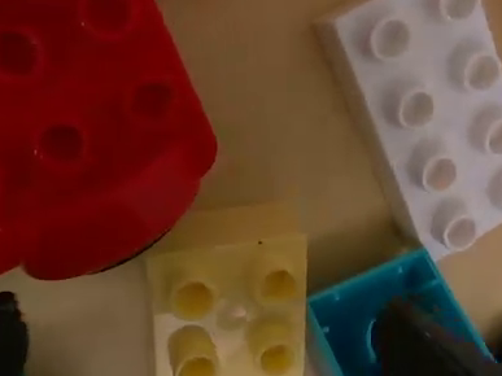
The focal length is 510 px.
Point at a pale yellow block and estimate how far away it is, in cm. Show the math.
Position in the image: (228, 293)
Edges: (153, 315), (303, 303)
Size in the image = sqrt((303 - 153)^2 + (315 - 303)^2) = 150 px
Actual size: about 3.1 cm
Depth = focal length * actual size / size in the image = 510 * 3.1 / 150 = 10.5 cm
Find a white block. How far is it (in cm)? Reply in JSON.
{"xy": [413, 56], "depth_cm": 11.0}
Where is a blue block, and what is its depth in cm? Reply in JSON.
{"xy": [344, 310], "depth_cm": 11.8}
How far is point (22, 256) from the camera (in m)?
0.084
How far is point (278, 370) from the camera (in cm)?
10.6
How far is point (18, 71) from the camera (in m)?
0.078
